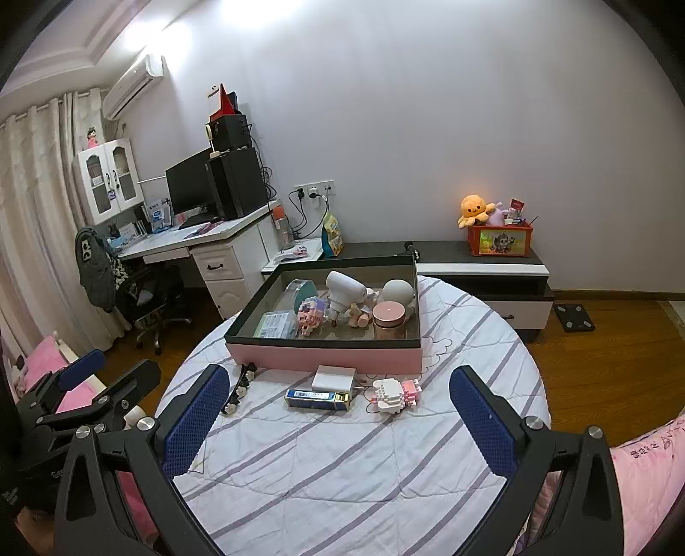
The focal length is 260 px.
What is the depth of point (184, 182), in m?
1.457
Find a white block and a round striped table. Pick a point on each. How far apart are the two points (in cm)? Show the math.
White block: pixel (334, 379), depth ~ 31.1 cm
Round striped table: pixel (343, 462), depth ~ 23.1 cm
Gap across the image ~ 6.9 cm
Depth gap = 31.1 - 23.1 = 8.0 cm
Distance = sqrt(gap across the image**2 + depth gap**2) = sqrt(6.9**2 + 8.0**2) = 10.6 cm
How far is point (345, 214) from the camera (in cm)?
146.7
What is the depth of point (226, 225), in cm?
121.2
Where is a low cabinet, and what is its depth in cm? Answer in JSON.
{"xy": [484, 265], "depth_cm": 107.1}
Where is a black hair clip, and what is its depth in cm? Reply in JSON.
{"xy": [239, 387], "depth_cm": 32.5}
